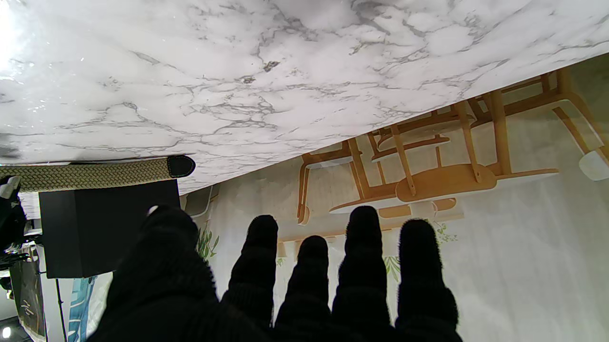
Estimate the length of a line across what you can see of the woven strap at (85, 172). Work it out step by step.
Actual span ≈ 3.0 cm
Opposite edges: (85, 163), (87, 188)
Span in pixels = sqrt((87 - 85)^2 + (188 - 163)^2) = 25 px
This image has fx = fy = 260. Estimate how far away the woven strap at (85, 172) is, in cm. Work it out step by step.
Distance = focal length * actual span / span in pixels = 260 * 3.0 / 25 = 31.2 cm
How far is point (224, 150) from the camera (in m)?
0.395
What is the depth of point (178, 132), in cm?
29.1
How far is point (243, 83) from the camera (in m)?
0.212
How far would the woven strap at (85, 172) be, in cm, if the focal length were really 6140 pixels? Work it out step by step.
Distance = focal length * actual span / span in pixels = 6140 * 3.0 / 25 = 736.8 cm
